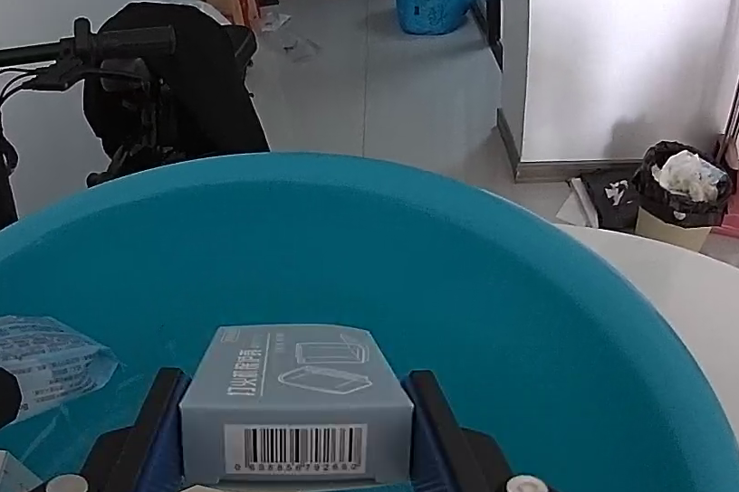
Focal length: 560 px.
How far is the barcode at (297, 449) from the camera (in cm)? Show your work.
True size: about 2.6 cm
Opposite edges: (227, 451), (364, 449)
Size in the image = sqrt((364 - 227)^2 + (451 - 449)^2) = 137 px
Distance = focal length * true size / size in the image = 560 * 2.6 / 137 = 10.6 cm
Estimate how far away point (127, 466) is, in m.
0.080
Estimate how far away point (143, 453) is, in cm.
8.3
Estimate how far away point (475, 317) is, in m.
0.196
